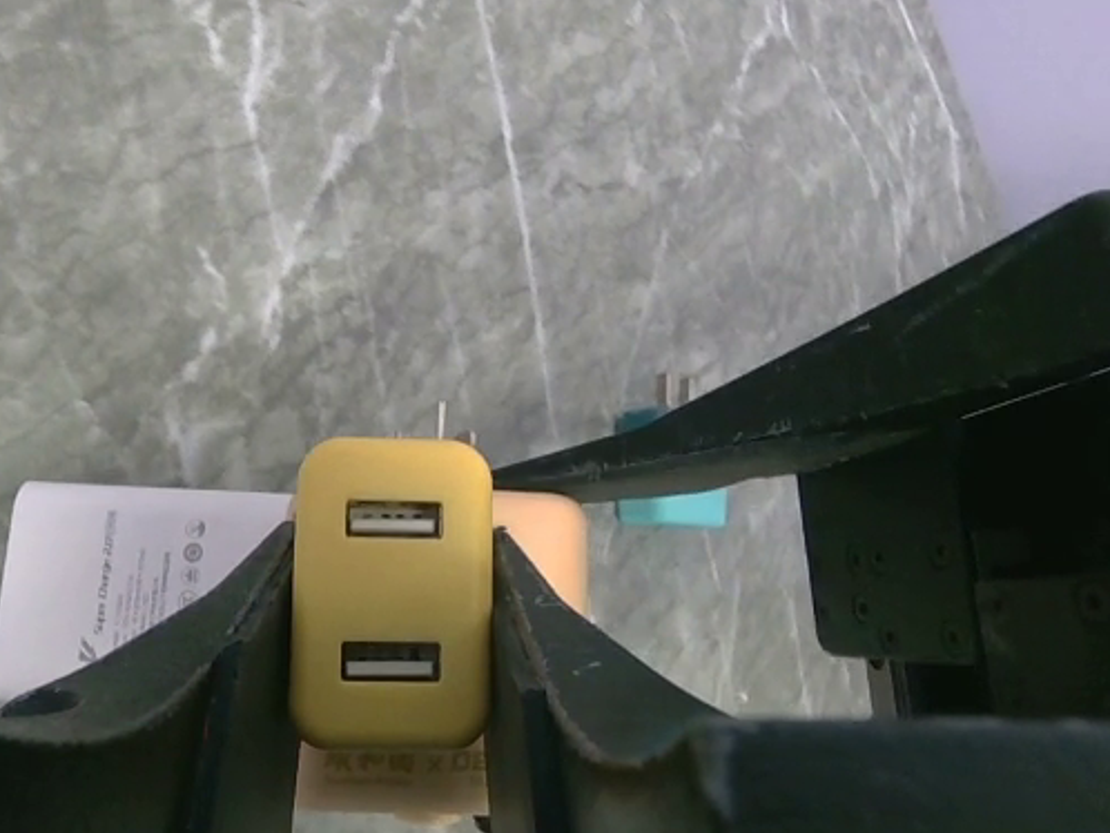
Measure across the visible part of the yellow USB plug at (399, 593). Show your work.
Actual size: about 2.5 cm
Edge pixels: (293, 593), (491, 593)
Apparent size = 491 - 293 = 198 px
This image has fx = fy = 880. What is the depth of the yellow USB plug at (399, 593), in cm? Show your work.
Distance = focal length * actual size / apparent size = 880 * 2.5 / 198 = 11.1 cm
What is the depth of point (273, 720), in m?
0.070
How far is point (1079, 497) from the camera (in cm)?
13.9
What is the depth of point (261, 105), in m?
0.277
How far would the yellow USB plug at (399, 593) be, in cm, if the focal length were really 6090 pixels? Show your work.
Distance = focal length * actual size / apparent size = 6090 * 2.5 / 198 = 76.9 cm
